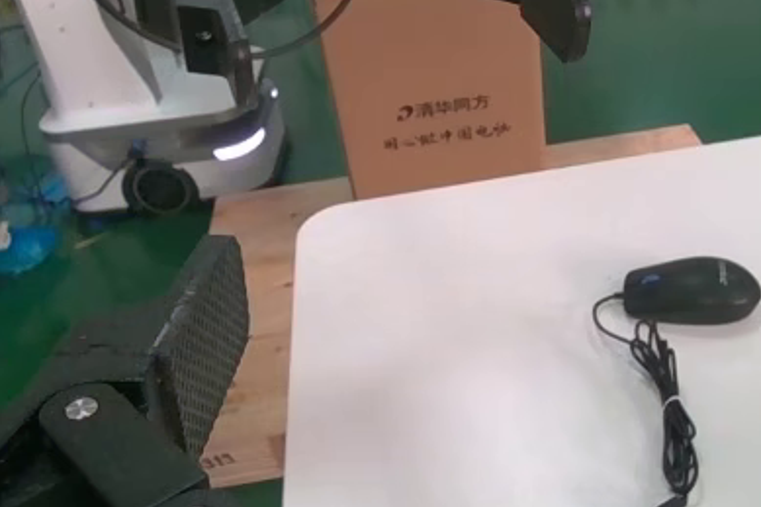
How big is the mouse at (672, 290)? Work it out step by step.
Real size ≈ 10.7 cm
Endpoints: (623, 290), (760, 290)
Size in pixels = 760 − 623 = 137 px
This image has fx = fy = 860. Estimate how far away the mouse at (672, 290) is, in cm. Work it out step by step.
Depth = focal length × real size ÷ size in pixels = 860 × 10.7 ÷ 137 = 67.2 cm
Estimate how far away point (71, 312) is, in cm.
215.7
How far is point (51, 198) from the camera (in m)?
2.508
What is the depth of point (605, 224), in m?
0.792
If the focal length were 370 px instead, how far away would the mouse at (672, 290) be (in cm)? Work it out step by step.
Depth = focal length × real size ÷ size in pixels = 370 × 10.7 ÷ 137 = 28.9 cm
